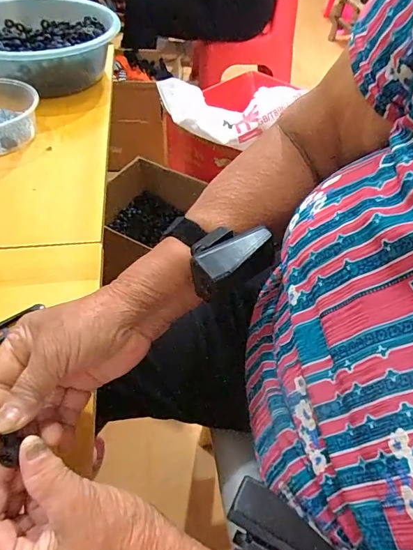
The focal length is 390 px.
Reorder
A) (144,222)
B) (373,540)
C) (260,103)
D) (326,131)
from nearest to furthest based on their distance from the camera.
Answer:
1. (373,540)
2. (326,131)
3. (260,103)
4. (144,222)

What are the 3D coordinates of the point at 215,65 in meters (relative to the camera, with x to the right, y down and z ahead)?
(0.038, -0.849, 1.540)

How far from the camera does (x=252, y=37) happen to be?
4.925 ft

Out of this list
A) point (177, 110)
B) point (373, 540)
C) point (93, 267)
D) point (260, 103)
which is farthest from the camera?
point (177, 110)

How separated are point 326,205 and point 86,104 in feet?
1.826

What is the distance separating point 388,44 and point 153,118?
3.702ft

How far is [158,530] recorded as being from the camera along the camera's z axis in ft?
0.782

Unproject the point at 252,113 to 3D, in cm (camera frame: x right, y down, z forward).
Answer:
(9.6, -32.8, 77.4)

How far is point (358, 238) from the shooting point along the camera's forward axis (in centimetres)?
19.6

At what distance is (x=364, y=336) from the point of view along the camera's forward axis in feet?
0.626

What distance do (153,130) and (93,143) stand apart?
71.3cm

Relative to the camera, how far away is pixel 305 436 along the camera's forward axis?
0.249 meters

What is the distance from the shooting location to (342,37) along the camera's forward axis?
2.285 m

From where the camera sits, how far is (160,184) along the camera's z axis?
40.09 inches

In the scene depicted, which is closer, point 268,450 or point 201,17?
point 268,450

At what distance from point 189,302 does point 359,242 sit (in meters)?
0.150

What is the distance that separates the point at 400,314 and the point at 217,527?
68.5cm

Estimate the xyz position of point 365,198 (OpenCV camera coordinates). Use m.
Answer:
(0.084, -0.041, 0.199)

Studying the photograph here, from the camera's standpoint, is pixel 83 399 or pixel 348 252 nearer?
pixel 348 252

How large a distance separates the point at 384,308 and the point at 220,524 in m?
0.679

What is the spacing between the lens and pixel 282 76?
5.525 feet

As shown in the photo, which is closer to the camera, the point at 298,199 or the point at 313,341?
the point at 313,341

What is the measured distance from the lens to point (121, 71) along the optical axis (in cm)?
125.9
